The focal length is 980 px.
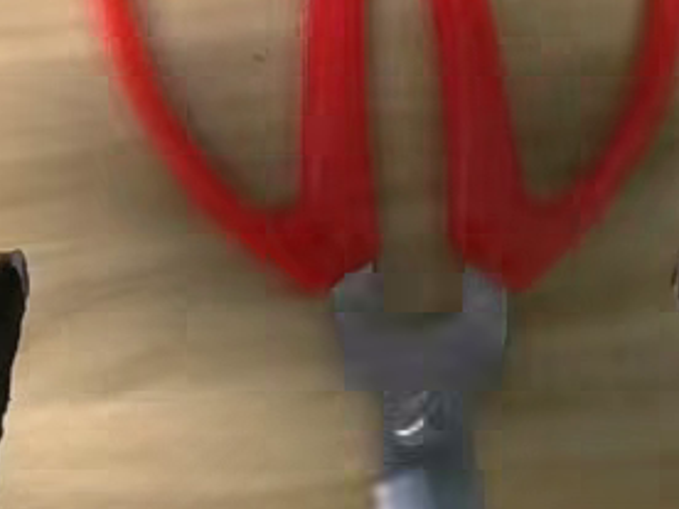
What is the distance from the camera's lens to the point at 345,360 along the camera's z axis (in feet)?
0.46

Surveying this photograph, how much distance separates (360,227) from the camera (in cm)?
14.6

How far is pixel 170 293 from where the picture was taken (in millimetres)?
142

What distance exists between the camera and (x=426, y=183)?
149 millimetres

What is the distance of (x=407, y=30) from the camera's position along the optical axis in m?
0.15

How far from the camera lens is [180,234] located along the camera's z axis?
5.65 inches

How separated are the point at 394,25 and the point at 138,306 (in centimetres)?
5.9

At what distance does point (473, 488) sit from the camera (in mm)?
141

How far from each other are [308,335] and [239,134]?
0.03m

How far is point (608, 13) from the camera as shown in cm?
15.4

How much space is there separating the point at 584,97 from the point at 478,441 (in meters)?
0.06

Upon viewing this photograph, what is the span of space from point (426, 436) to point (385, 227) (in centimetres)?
3.1

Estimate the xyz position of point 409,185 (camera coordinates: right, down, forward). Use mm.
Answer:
(10, -11, 149)

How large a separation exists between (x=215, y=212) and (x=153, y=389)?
27 millimetres

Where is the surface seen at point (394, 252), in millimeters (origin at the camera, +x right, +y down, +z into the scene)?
(8, 0, 147)

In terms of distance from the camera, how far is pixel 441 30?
151 mm

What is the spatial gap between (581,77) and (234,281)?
6.3cm

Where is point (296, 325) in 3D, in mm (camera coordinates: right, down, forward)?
(-7, 10, 143)
